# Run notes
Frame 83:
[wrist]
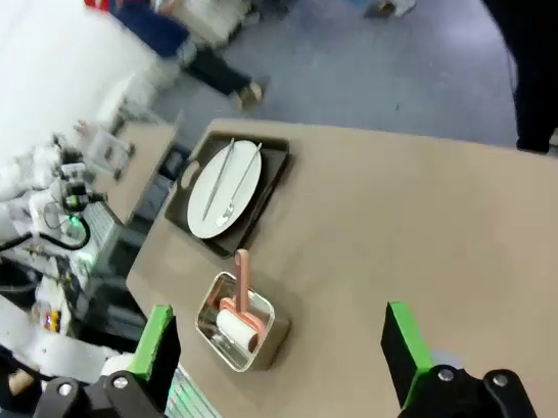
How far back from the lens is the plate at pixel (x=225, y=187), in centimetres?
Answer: 88.4cm
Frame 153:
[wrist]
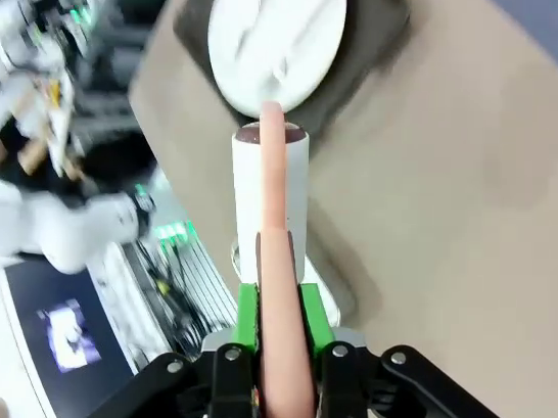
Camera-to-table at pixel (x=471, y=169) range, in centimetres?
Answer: 35.3cm
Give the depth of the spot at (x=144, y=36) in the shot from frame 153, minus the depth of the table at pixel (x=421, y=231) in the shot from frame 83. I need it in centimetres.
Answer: 111.9cm
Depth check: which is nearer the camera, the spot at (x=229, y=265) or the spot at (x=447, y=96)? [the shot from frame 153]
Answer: The spot at (x=447, y=96)
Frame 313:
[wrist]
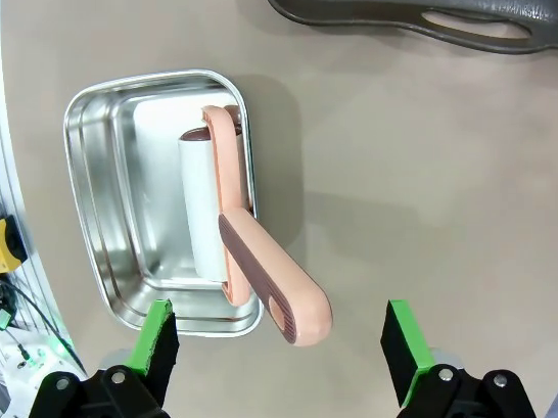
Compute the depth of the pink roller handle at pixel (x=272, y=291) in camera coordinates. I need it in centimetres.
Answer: 15.2cm
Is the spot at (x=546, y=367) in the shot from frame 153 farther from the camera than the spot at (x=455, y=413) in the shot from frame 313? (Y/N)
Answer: Y
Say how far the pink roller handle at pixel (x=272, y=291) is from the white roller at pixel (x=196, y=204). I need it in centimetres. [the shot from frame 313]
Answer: 10.6cm
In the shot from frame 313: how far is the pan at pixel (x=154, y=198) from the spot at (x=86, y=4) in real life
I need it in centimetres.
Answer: 17.3cm
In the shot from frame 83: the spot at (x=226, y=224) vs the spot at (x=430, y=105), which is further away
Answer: The spot at (x=430, y=105)
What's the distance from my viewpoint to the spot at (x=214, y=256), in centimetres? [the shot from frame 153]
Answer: 67.4cm
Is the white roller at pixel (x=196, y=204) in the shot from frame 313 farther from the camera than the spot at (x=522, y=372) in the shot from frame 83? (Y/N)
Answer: N
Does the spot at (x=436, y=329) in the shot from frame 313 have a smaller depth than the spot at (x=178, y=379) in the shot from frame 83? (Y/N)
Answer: Y
